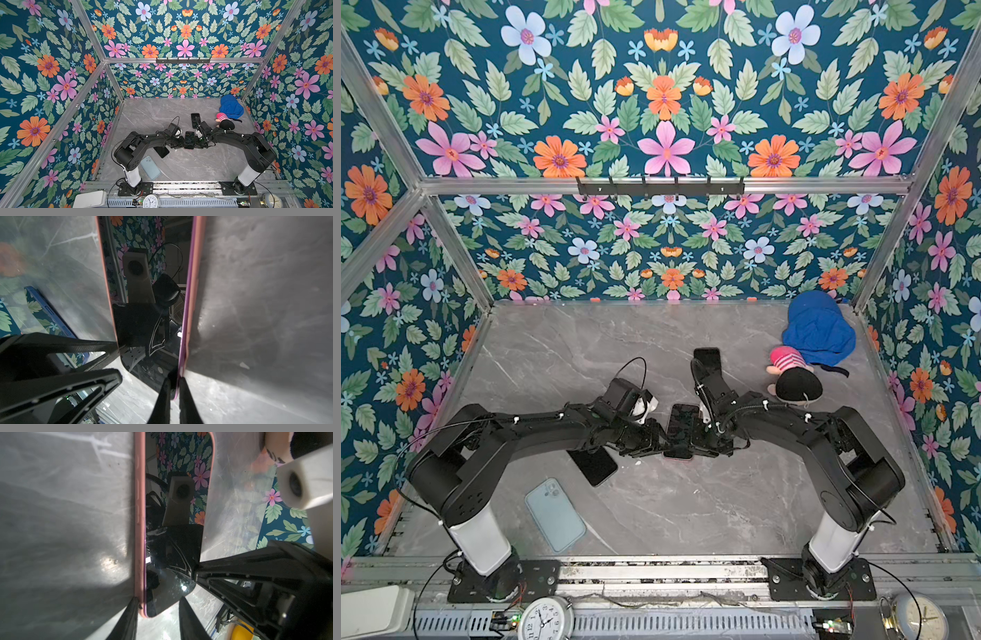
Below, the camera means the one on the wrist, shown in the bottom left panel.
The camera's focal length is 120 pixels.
In the plane at right angles to the fingers, the tool must move to align with the phone case at (139, 540) by 0.01 m left and 0.05 m up.
